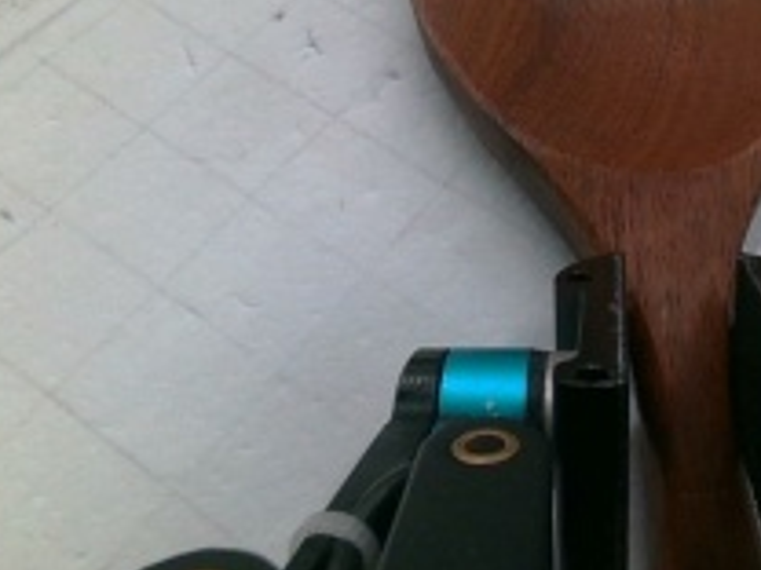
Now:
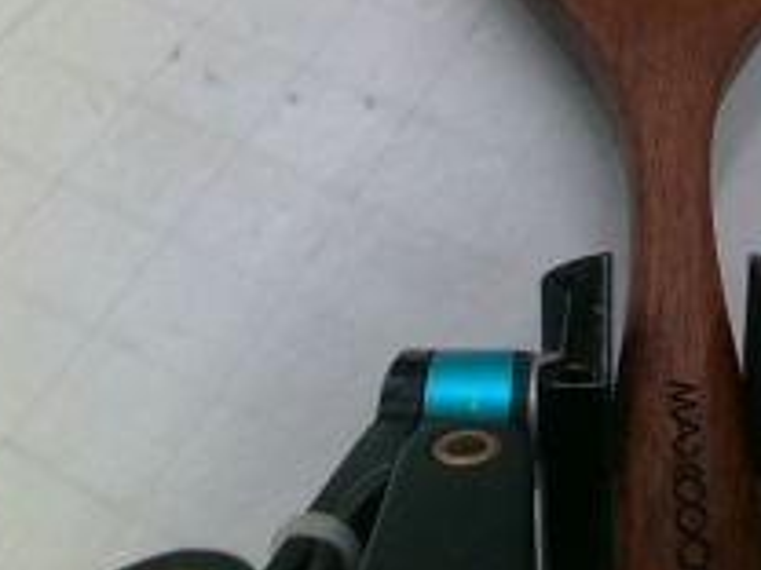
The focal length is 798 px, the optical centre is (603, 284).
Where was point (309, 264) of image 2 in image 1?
[394, 247]
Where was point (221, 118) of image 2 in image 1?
[319, 85]
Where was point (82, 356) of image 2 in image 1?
[143, 312]
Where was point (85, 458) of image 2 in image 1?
[133, 422]
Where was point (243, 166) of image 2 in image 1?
[336, 136]
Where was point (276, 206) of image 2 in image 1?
[366, 182]
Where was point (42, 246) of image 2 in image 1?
[117, 192]
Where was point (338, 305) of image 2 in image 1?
[420, 293]
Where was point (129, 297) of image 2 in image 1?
[201, 257]
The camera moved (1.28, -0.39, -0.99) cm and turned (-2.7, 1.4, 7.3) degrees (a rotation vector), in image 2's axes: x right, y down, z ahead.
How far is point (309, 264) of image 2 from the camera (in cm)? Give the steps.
Same point in image 1: (394, 247)
Lens distortion: small
Without the rotation = (394, 247) rotated by (2.7, -1.4, -7.3) degrees = (367, 237)
Shift in x = 367 - 309 = 58 px
Pixels from centre = 367 - 603 = -236 px
Depth = (focal length * move right - pixels from centre * move ahead) / shift = (798 * 1.28 - (-236) * (-0.99)) / 58 = (1021.44 - 233.64) / 58 = 787.8 / 58 = 13.6 cm
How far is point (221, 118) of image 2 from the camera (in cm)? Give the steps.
Same point in image 1: (319, 85)
Lens distortion: small
Without the rotation = (319, 85) rotated by (2.7, -1.4, -7.3) degrees = (267, 83)
Shift in x = 267 - 221 = 46 px
Pixels from centre = 267 - 603 = -336 px
Depth = (focal length * move right - pixels from centre * move ahead) / shift = (798 * 1.28 - (-336) * (-0.99)) / 46 = (1021.44 - 332.64) / 46 = 688.8 / 46 = 15.0 cm
